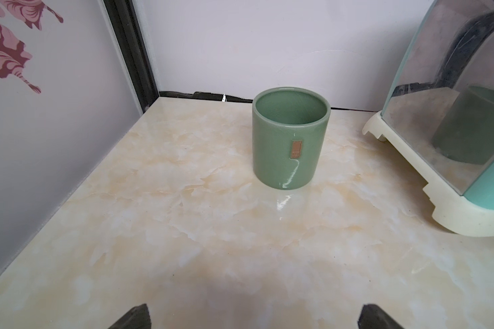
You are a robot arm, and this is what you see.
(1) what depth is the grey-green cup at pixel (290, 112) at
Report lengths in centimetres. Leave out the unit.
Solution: 26.3
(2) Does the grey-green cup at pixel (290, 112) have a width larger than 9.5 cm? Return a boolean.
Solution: False
